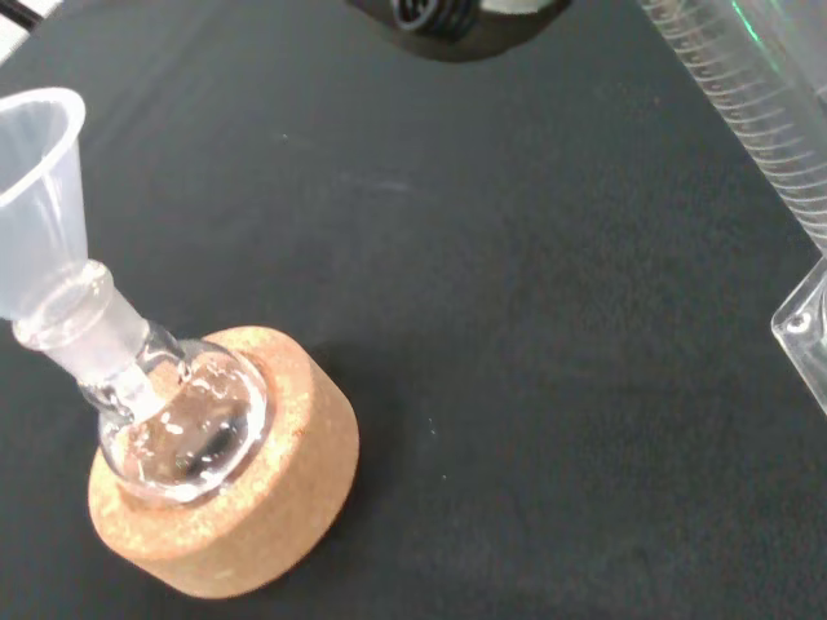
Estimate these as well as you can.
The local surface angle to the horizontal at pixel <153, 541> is 9 degrees.
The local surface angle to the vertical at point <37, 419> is 90 degrees.
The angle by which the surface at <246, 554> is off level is 89 degrees.
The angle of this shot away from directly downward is 47 degrees.
